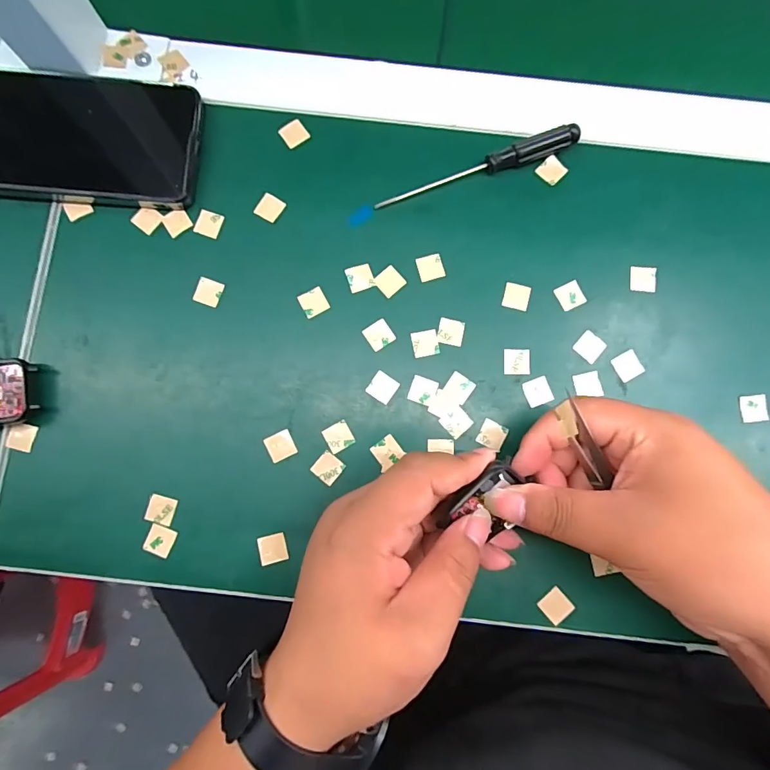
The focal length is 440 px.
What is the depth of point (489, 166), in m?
0.267
